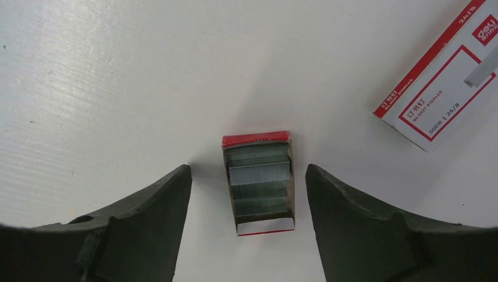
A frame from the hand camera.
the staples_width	4 centimeters.
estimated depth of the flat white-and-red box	13 centimeters.
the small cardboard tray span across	4 centimeters.
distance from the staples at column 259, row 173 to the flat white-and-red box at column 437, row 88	10 centimeters.
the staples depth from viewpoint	15 centimeters.
